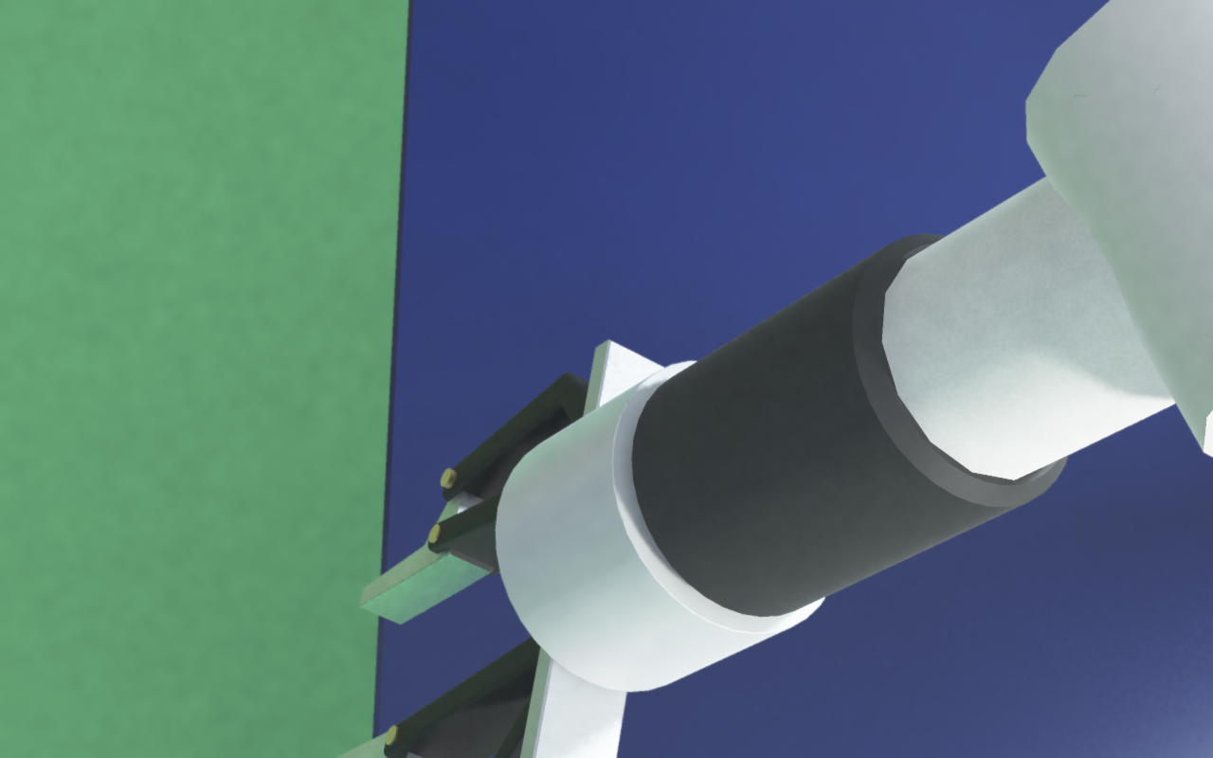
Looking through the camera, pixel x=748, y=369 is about 0.48 metres away.
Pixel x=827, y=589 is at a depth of 0.50 metres.
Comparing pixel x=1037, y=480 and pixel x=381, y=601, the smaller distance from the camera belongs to pixel x=1037, y=480.
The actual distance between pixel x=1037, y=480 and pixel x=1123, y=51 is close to 0.09 metres.
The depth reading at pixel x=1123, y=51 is 0.40 metres.
